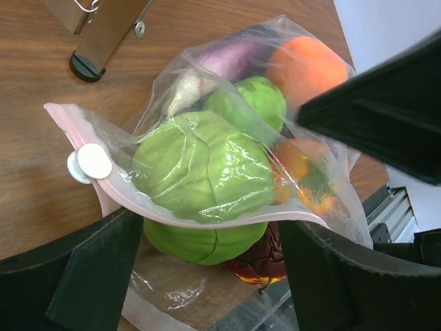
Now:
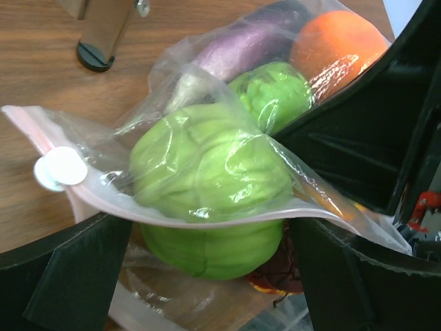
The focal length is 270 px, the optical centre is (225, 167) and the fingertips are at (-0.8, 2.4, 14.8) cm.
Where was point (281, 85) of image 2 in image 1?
[262, 95]
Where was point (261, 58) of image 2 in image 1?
[243, 71]
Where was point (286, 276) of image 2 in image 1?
[267, 260]
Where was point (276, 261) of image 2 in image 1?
[258, 248]
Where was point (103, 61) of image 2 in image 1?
[95, 72]
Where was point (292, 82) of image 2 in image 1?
[270, 92]
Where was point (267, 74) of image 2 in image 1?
[250, 84]
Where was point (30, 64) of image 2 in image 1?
[26, 72]
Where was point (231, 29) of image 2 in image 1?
[219, 43]
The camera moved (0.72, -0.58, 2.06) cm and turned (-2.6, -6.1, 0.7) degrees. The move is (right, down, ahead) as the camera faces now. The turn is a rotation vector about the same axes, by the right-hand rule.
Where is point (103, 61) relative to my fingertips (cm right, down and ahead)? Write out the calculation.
Same point in image 1: (95, 72)
Lens distortion: small
Without the rotation = (95, 72) rotated by (2.6, 6.1, -0.7) degrees = (126, 64)
Shift in x = 126 - 103 = 23 px
Pixels from centre = 126 - 225 = -99 px
Depth = (focal length * move right - pixels from centre * move ahead) / shift = (270 * 0.72 - (-99) * 2.06) / 23 = (194.4 - (-203.94)) / 23 = 398.34 / 23 = 17.3 cm
Right of the camera = (x - centre x) * depth / focal length = (103 - 225) * 17.3 / 270 = -7.8 cm
Down from the camera = (y - centre y) * depth / focal length = (61 - 167) * 17.3 / 270 = -6.8 cm
From the fingertips = (right, down, depth) - fingertips = (-7.8, -6.8, 17.3) - (-0.8, 2.4, 14.8) = (-7.0, -9.2, 2.5) cm
If I closed now, would that point be between the fingertips? no
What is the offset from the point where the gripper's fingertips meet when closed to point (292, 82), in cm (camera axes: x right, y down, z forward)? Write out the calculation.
Same point in image 1: (270, 92)
Lens distortion: small
Without the rotation = (270, 92) rotated by (2.6, 6.1, -0.7) degrees = (300, 76)
Shift in x = 300 - 292 = 8 px, too small to triangulate
Depth by eye: about 18.7 cm
Right of the camera = (x - centre x) * depth / focal length = (292 - 225) * 18.7 / 270 = 4.6 cm
Down from the camera = (y - centre y) * depth / focal length = (82 - 167) * 18.7 / 270 = -5.9 cm
From the fingertips = (right, down, depth) - fingertips = (4.6, -5.9, 18.7) - (-0.8, 2.4, 14.8) = (5.4, -8.3, 3.9) cm
If I closed now, would that point be between the fingertips? no
